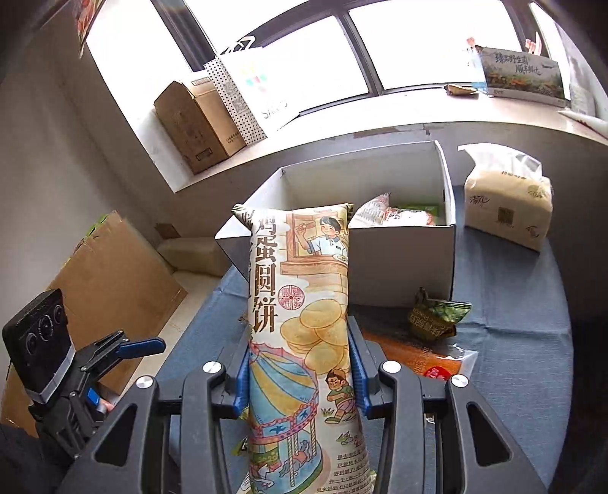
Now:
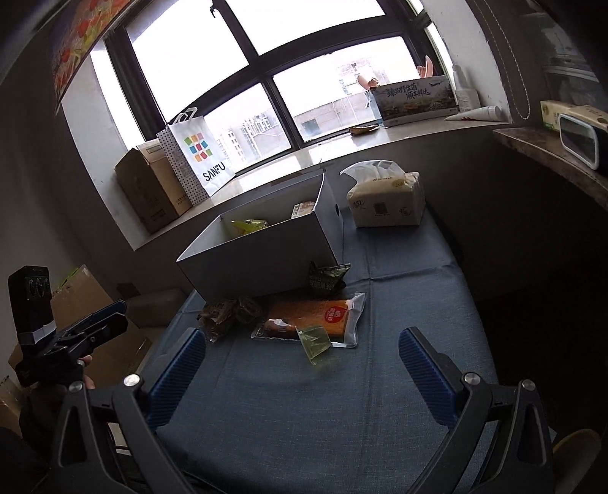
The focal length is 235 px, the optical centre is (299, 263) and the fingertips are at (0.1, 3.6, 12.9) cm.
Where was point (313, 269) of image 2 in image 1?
[421, 300]
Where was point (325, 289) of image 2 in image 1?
[429, 333]
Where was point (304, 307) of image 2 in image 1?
[397, 352]
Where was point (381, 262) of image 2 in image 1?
[501, 303]
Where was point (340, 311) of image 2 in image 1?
[444, 376]
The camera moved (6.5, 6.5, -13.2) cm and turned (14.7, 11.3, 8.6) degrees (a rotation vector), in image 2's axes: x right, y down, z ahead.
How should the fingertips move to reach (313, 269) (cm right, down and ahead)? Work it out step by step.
In image 1: (421, 300)
Lens distortion: large, but it mostly cancels out here
With the camera's turn undone = (421, 300) rotated by (-14.7, -11.3, -8.6) degrees = (381, 344)
Parallax in y = 344 − 269 = 75 px
Pixels from centre = 344 − 263 = 81 px
Depth = (focal length × move down − pixels from centre × move ahead) / parallax = (235 × 6.5 − 81 × (-13.2)) / 75 = (1527.5 − (-1069.2)) / 75 = 2596.7 / 75 = 34.6 cm
Right of the camera = (x − centre x) × depth / focal length = (313 − 299) × 34.6 / 235 = 2.1 cm
Down from the camera = (y − centre y) × depth / focal length = (269 − 263) × 34.6 / 235 = 0.9 cm
Offset = (right, down, depth) − fingertips = (2.1, 0.9, 34.6) − (0.1, 3.6, 12.9) = (2.0, -2.7, 21.7) cm
If I closed now, would that point be between the fingertips? no
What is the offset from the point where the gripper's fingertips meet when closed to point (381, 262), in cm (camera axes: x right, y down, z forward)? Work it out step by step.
In image 1: (501, 303)
Lens distortion: large, but it mostly cancels out here
With the camera's turn undone = (501, 303) rotated by (-14.7, -11.3, -8.6) degrees = (447, 333)
Parallax in y = 333 − 262 = 71 px
Pixels from centre = 333 − 263 = 70 px
Depth = (focal length × move down − pixels from centre × move ahead) / parallax = (235 × 6.5 − 70 × (-13.2)) / 71 = (1527.5 − (-924)) / 71 = 2451.5 / 71 = 34.5 cm
Right of the camera ≈ 12.6 cm
Down from the camera ≈ 0.0 cm
Offset = (right, down, depth) − fingertips = (12.6, 0.0, 34.5) − (0.1, 3.6, 12.9) = (12.5, -3.6, 21.6) cm
If I closed now, would that point be between the fingertips? no
